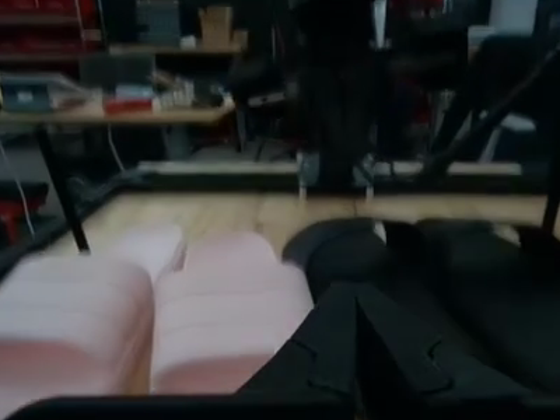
| the surface at (499, 382) depth value (m) | 0.057 |
| distance camera to the surface at (552, 224) (m) | 0.600 |
| farther from viewpoint the surface at (133, 157) vs the surface at (529, 350) | surface at (133, 157) |
| true distance the surface at (133, 157) to the surface at (394, 69) (m) | 2.425 |
| the surface at (273, 73) camera distance (m) | 0.374 |
